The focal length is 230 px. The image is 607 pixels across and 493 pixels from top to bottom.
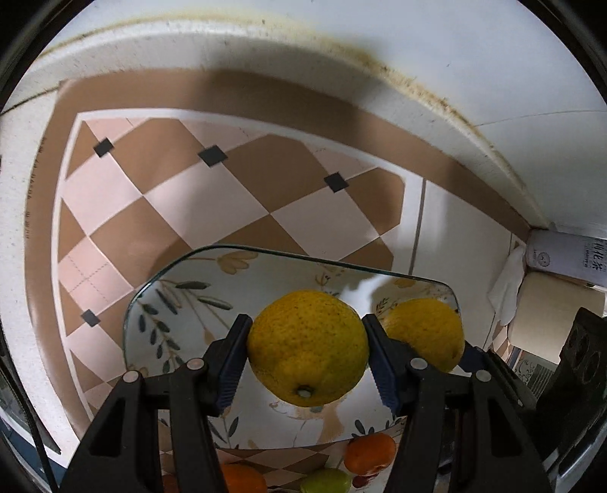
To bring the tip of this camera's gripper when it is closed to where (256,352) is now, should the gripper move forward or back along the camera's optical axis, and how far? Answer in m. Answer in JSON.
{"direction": "back", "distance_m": 0.043}

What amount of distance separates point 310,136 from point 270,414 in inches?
7.92

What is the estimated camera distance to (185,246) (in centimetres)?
12.3

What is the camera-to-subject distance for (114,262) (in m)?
0.108

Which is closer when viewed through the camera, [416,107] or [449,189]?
[416,107]

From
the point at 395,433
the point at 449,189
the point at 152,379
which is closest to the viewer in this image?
the point at 152,379

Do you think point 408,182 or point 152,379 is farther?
point 408,182

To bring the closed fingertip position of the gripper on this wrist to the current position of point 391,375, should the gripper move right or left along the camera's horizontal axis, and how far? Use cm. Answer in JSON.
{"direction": "right", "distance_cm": 3.1}

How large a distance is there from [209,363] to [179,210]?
0.088m

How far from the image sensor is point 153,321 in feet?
0.337

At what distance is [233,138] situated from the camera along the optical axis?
0.401ft

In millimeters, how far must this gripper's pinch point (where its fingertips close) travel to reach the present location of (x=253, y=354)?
46

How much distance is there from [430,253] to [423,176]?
0.068m

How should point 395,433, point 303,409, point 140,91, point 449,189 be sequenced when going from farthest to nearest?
point 395,433, point 449,189, point 303,409, point 140,91

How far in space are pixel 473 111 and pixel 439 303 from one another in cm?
15.1

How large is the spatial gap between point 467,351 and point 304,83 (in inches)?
9.39

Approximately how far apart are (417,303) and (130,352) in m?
0.175

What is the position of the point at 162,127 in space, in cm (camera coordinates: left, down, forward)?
(8.7, -7.9, 10.6)

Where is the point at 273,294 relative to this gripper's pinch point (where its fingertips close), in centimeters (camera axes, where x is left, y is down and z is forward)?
(1.8, -1.3, 0.2)

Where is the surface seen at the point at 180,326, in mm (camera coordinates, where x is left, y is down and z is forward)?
(72, 40, 115)

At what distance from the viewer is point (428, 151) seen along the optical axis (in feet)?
0.561

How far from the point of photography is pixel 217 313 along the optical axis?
12.5 cm

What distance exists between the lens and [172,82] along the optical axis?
100 millimetres

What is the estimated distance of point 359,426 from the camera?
0.167 meters

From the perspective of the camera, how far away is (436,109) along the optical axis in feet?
0.405

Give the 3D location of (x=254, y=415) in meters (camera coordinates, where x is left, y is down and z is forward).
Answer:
(0.038, 0.118, 0.143)

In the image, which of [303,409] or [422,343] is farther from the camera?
[303,409]
